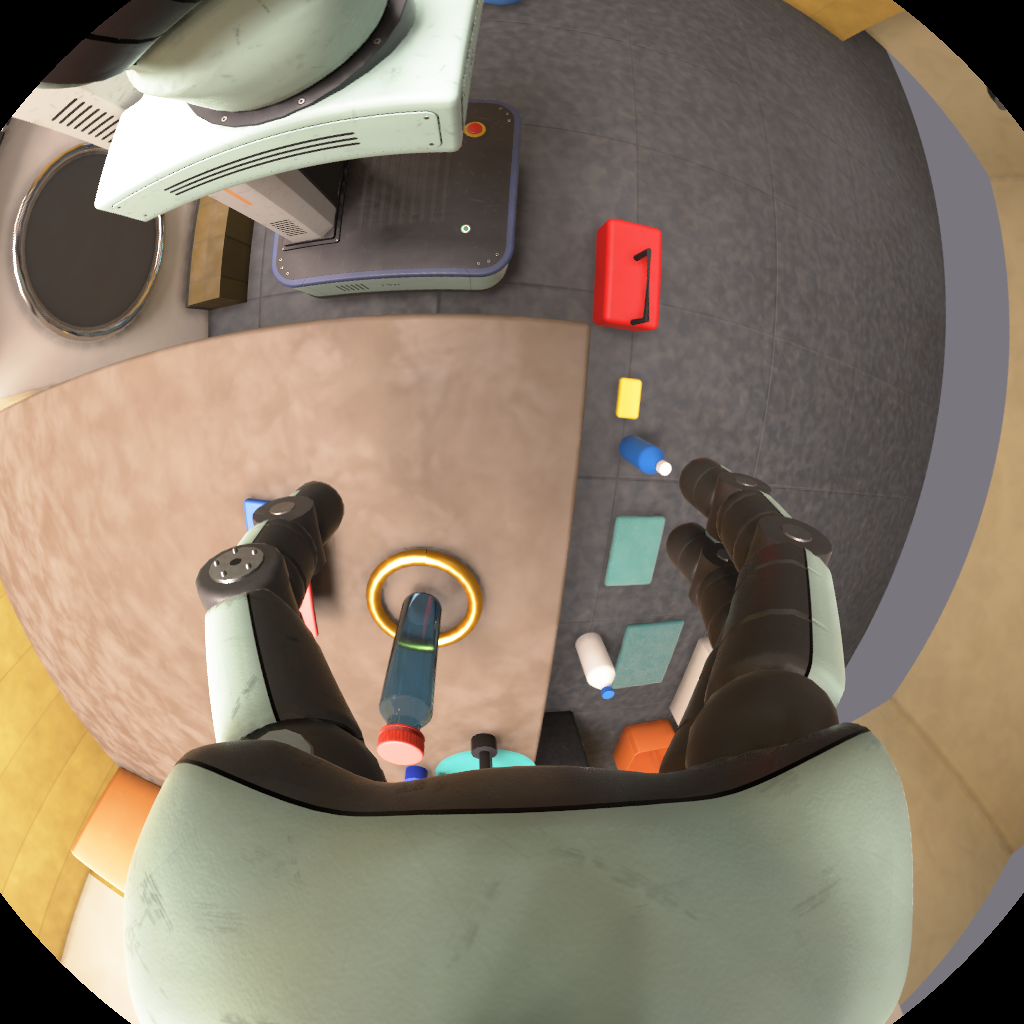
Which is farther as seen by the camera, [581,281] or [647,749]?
[647,749]

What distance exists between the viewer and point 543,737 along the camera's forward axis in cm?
140.7

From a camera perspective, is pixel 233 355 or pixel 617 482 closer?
pixel 233 355

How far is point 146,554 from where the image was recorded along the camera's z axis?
0.821ft

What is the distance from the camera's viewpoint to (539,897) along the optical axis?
16mm

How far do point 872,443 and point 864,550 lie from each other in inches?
24.18

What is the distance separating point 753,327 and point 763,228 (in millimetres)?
388

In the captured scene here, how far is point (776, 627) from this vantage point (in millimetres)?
52

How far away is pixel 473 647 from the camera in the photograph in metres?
0.313

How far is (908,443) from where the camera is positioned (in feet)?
4.040

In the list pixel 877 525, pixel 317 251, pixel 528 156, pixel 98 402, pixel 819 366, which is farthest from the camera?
pixel 877 525

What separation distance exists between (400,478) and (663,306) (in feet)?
3.484

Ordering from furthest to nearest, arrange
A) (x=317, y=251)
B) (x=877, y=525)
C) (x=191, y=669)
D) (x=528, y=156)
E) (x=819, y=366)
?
(x=877, y=525)
(x=819, y=366)
(x=528, y=156)
(x=317, y=251)
(x=191, y=669)

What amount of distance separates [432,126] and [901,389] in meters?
2.206

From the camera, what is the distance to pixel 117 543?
0.794 ft

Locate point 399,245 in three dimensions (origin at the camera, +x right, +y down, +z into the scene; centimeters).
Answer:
(-23.3, -55.1, 64.0)

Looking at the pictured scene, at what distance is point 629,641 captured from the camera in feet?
4.582

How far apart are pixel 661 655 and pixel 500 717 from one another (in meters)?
1.330

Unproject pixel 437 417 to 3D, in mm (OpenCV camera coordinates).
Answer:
(-48, -61, 239)

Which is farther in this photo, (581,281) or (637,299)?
(581,281)

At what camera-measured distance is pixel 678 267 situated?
0.920 meters

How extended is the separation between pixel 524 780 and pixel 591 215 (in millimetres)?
1213

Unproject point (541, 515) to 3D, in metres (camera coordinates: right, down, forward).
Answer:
(0.021, 0.002, 0.272)
